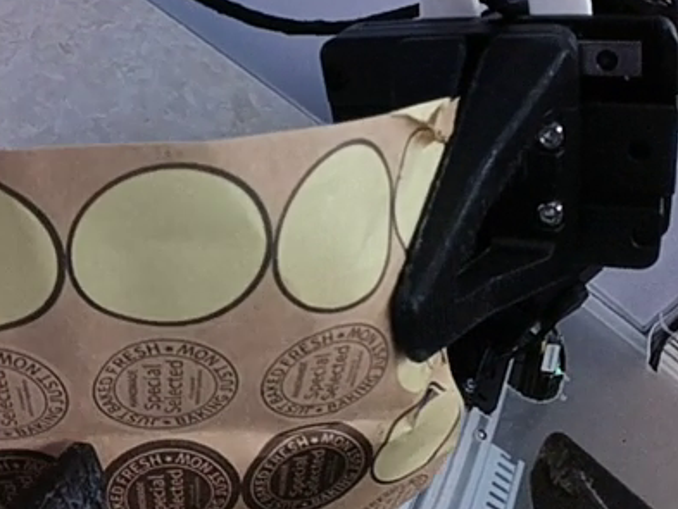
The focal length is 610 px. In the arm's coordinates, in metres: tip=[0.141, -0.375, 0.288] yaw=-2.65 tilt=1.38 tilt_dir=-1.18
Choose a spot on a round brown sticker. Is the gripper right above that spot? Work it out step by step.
Round brown sticker: pixel (168, 489)
Going straight down, the gripper lands at: (281, 502)
Offset right in the picture: about -0.022 m
Offset up in the picture: about -0.003 m
Picture right, in the arm's axes = (cos(yaw), sin(yaw)) = (cos(-2.65), sin(-2.65)) = (-0.882, -0.472)
Picture up, in the arm's axes = (-sin(yaw), cos(yaw)) = (0.472, -0.882)
Move = offset right * picture right + offset up * picture up = -0.022 * (-0.882, -0.472) + (-0.003) * (0.472, -0.882) = (0.018, 0.013) m
Goal = tip + move = (0.141, -0.375) + (0.018, 0.013) = (0.159, -0.362) m
Length of the move = sqrt(0.018^2 + 0.013^2) = 0.022 m
Lined up (within 0.02 m)? 0.022 >= 0.02, so no
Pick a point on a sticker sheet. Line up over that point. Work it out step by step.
Sticker sheet: pixel (173, 307)
Going straight down, the gripper lands at: (281, 502)
Offset right in the picture: about -0.032 m
Offset up in the picture: about 0.010 m
Picture right, in the arm's axes = (cos(yaw), sin(yaw)) = (cos(-2.65), sin(-2.65)) = (-0.882, -0.472)
Picture up, in the arm's axes = (-sin(yaw), cos(yaw)) = (0.472, -0.882)
Move = offset right * picture right + offset up * picture up = -0.032 * (-0.882, -0.472) + 0.010 * (0.472, -0.882) = (0.033, 0.006) m
Goal = tip + move = (0.141, -0.375) + (0.033, 0.006) = (0.174, -0.369) m
Length of the move = sqrt(0.033^2 + 0.006^2) = 0.034 m
Lined up to begin with (within 0.02 m)? 0.034 >= 0.02, so no
